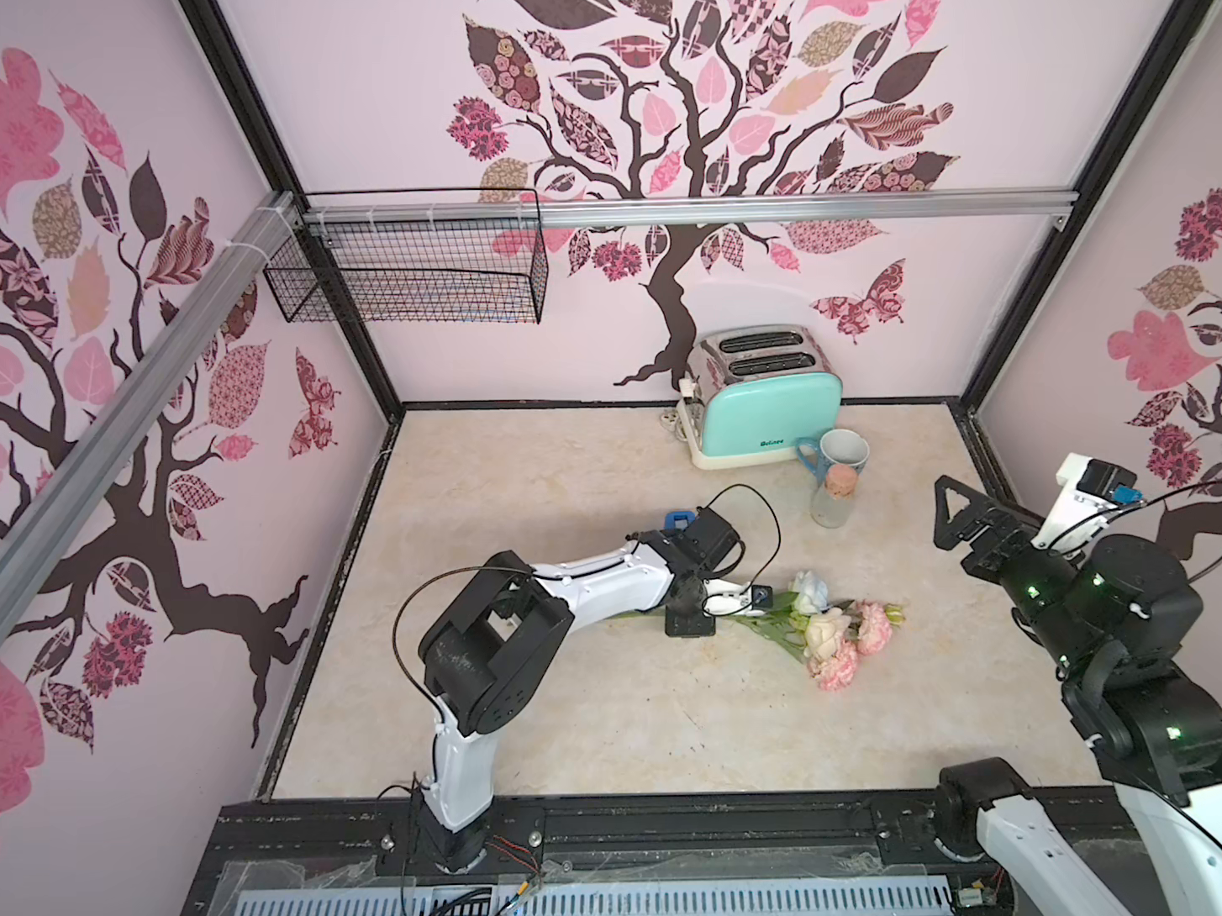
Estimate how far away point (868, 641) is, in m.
0.878
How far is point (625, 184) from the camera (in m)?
0.933
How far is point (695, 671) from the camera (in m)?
0.892
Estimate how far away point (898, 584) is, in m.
0.978
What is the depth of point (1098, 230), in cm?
93.9
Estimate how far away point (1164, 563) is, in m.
0.438
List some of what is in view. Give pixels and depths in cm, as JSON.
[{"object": "blue floral mug", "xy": [839, 444], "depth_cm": 104.8}, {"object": "black base rail", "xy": [584, 840], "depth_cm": 76.4}, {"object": "glass jar pink lid", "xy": [829, 508], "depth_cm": 103.6}, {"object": "mint green toaster", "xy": [750, 393], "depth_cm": 100.6}, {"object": "black wire basket", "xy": [457, 271], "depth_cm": 80.6}]
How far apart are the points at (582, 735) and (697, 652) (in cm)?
20.1
